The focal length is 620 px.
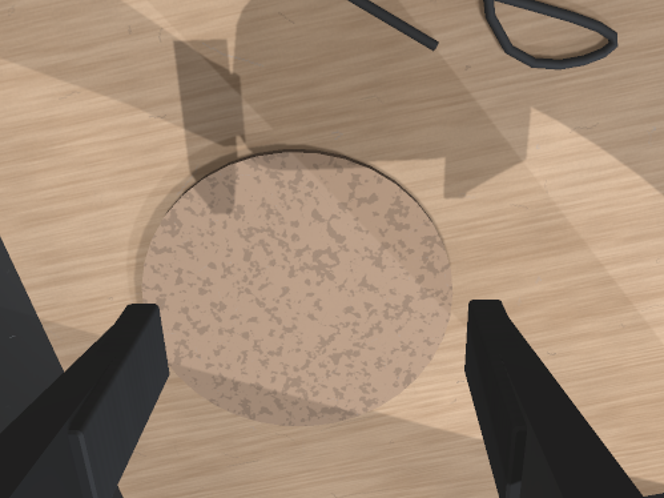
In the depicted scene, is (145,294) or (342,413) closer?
(145,294)

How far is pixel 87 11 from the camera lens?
0.178 m

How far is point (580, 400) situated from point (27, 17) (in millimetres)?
227

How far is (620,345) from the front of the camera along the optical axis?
0.740 feet

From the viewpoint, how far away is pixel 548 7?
175 millimetres

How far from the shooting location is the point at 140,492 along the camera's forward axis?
0.250 meters

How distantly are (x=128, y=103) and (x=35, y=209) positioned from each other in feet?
0.157

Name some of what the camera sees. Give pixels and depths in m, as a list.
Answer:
- coaster [298, 288]: 0.210 m

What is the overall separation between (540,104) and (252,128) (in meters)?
0.089

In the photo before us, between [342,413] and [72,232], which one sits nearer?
[72,232]

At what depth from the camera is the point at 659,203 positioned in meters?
0.203

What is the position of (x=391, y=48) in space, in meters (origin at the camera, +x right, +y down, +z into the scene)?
(0.018, -0.059, 0.182)

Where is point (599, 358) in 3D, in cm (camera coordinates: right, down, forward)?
(9.9, 4.1, 22.8)

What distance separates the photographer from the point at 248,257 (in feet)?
0.673

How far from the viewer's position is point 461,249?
0.686 ft

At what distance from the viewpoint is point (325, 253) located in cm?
20.5

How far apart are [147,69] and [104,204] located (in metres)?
0.046
